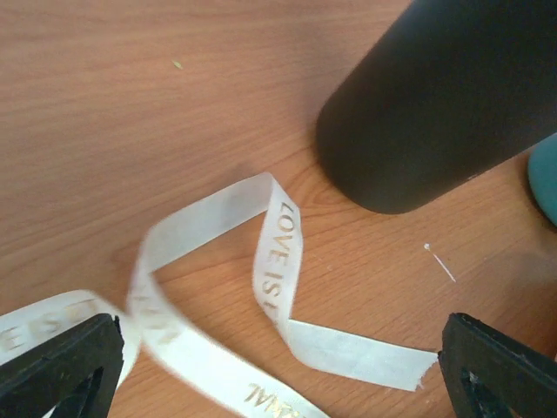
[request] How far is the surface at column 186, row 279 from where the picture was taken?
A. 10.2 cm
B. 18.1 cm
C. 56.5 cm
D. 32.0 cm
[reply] B
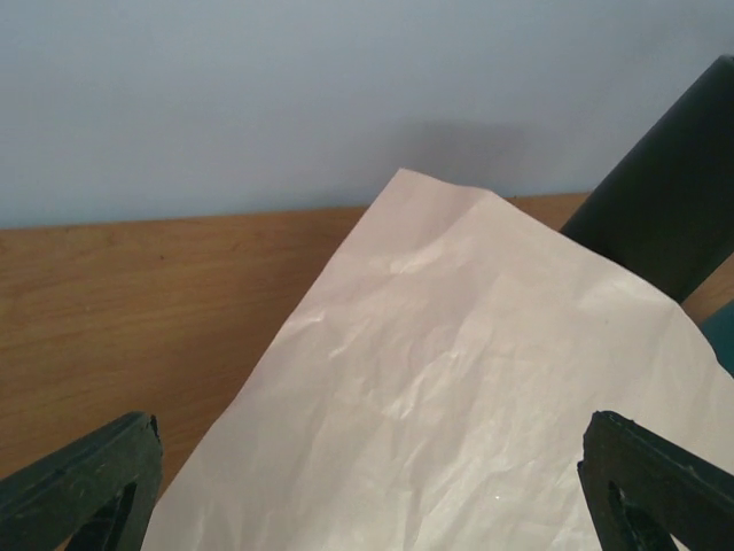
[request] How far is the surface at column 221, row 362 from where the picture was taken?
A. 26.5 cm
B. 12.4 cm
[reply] A
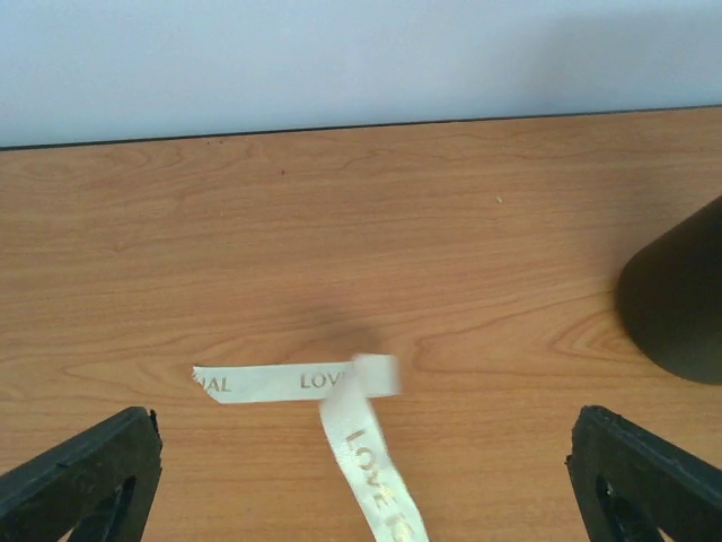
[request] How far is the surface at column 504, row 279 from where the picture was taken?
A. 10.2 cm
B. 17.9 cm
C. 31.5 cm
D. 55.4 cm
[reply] C
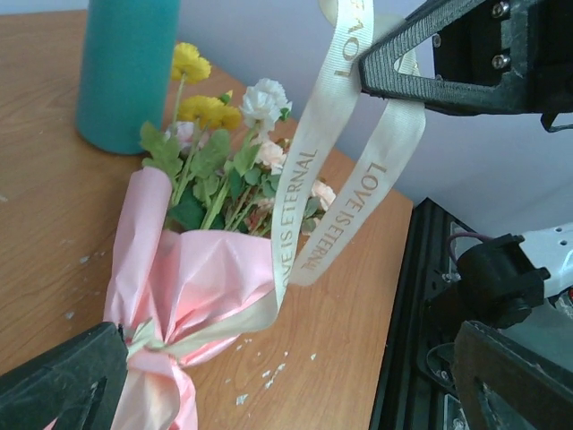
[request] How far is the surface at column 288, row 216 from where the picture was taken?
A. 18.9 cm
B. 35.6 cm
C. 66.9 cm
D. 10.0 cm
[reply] A
